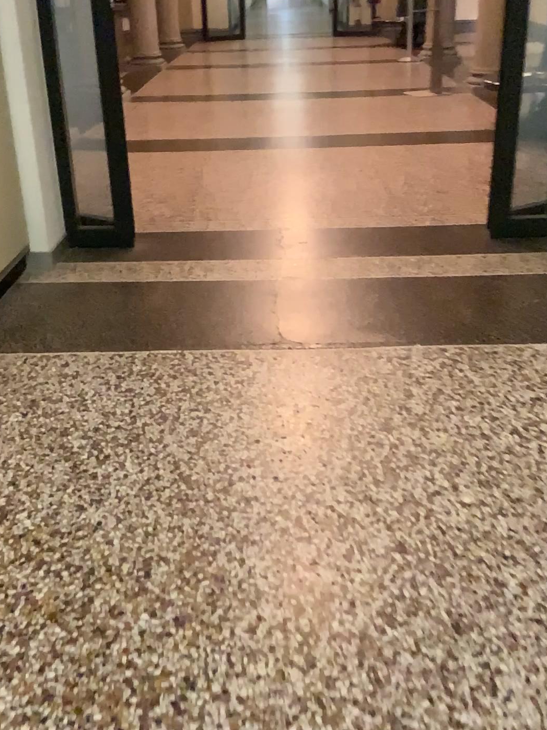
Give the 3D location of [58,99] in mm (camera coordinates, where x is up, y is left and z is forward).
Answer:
(1245, 1010, 3853)

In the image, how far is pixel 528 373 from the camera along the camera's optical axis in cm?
283

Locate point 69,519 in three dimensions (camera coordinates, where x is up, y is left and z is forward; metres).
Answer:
(-0.39, 0.52, 2.16)

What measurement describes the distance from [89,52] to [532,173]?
2.36 meters

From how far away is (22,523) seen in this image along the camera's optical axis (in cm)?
215

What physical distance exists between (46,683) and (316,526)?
2.45 ft

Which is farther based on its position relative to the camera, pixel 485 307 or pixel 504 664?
pixel 485 307

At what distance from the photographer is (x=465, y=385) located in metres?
2.76

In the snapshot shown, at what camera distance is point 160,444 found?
248 cm

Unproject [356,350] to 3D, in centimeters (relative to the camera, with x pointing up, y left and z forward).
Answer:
(5, -30, 302)

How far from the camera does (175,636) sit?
1.79 m

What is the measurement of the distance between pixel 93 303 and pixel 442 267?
1.55 meters

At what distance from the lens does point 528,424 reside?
2.54m

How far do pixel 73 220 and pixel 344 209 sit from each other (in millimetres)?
1478

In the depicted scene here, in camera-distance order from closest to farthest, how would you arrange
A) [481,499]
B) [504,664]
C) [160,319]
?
[504,664], [481,499], [160,319]

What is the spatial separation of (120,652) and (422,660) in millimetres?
613

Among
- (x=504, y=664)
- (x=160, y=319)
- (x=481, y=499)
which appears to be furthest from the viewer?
(x=160, y=319)

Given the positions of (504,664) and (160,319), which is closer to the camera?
(504,664)

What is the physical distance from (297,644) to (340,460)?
0.71 metres

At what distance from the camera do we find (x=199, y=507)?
2200 mm

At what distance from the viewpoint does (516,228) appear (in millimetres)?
4126

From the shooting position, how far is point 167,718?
62.9 inches
